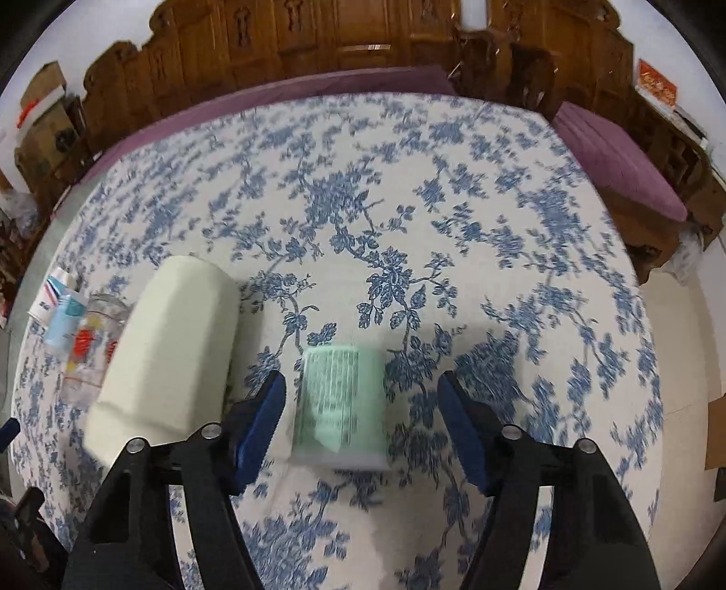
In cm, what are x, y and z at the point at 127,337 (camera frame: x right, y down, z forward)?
(-13.3, 1.8, 11.6)

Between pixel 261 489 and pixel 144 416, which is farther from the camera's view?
pixel 261 489

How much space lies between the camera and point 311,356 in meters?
0.138

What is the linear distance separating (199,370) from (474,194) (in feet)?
0.884

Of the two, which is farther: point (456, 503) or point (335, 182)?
point (335, 182)

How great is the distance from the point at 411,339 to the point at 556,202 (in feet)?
0.752

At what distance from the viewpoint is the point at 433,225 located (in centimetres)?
22.7

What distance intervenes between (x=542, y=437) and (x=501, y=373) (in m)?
0.055

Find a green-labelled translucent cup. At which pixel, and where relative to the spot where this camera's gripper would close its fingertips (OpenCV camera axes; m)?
(340,404), offset (-0.011, 0.008, -0.009)

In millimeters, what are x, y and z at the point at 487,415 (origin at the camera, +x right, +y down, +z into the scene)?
(42, 37, 82)

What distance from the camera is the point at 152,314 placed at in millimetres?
125

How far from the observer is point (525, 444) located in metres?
0.066

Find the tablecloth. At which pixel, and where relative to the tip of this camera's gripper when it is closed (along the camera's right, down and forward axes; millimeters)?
(408, 204), offset (42, -128, 111)

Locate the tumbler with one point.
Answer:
(173, 349)

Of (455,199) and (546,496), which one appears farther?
(455,199)

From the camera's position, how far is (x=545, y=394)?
15.6 centimetres

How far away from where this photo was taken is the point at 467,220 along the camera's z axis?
22.8 centimetres

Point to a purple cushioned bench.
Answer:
(616,159)

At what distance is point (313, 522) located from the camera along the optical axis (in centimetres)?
13.4

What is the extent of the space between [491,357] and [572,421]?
83 mm

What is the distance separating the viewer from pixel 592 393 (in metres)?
0.148
